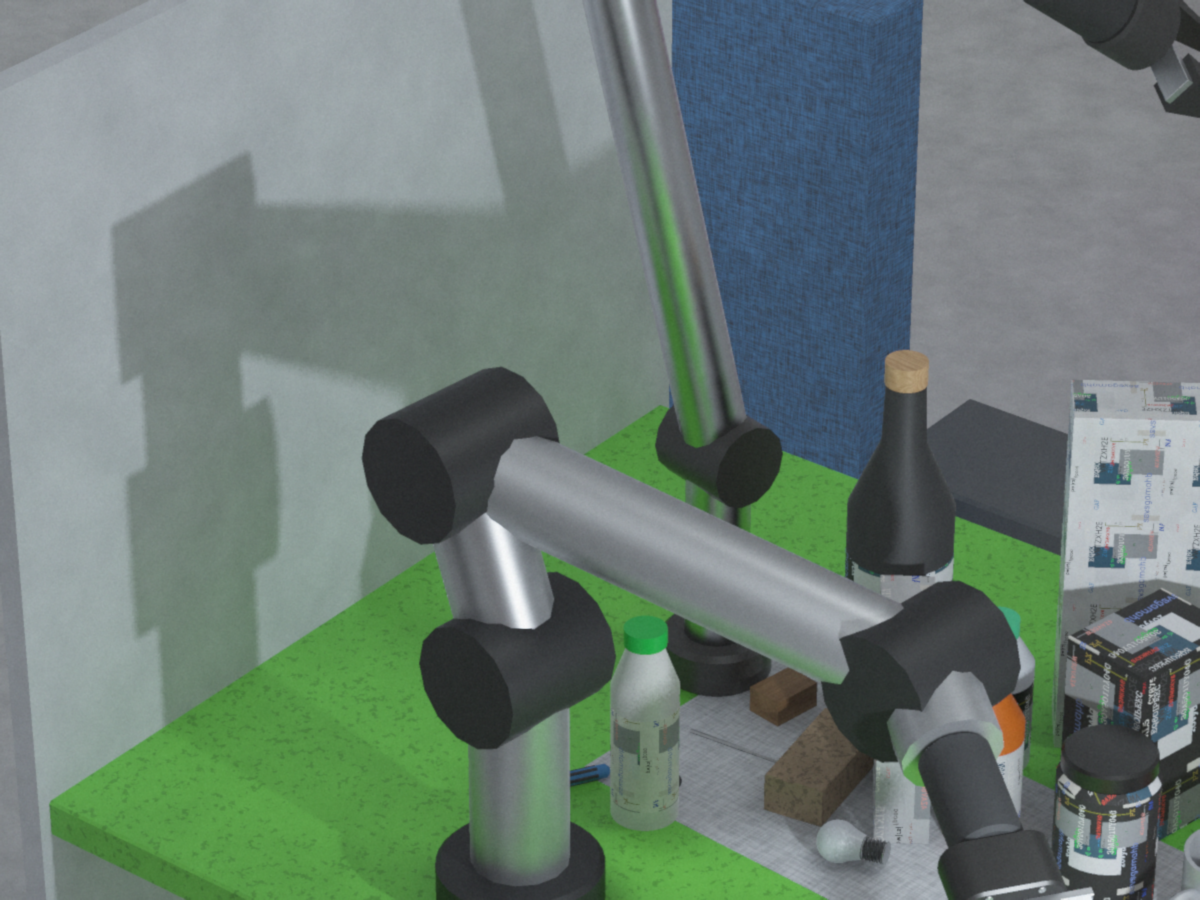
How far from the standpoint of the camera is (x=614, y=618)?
3.261 meters

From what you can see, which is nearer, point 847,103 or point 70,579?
point 70,579

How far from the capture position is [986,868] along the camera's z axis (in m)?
2.658

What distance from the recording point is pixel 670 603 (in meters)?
2.785

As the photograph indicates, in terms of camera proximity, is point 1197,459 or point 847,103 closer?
point 1197,459

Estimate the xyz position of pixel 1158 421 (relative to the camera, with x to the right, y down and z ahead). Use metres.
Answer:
(0.382, -0.019, 2.970)

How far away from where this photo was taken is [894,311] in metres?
4.285

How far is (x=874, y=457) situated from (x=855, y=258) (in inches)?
47.80

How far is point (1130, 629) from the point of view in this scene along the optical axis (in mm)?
2970

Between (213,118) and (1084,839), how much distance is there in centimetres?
76.4

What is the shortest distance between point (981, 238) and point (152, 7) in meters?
2.797

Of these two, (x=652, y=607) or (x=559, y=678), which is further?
(x=652, y=607)

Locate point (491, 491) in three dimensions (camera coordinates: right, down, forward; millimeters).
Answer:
(-69, 27, 2784)

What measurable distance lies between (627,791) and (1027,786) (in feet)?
0.947

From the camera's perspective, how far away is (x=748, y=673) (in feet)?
10.371

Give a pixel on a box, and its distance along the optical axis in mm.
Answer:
(815, 773), 3028 mm

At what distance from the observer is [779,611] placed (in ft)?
9.067

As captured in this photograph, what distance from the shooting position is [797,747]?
3056mm
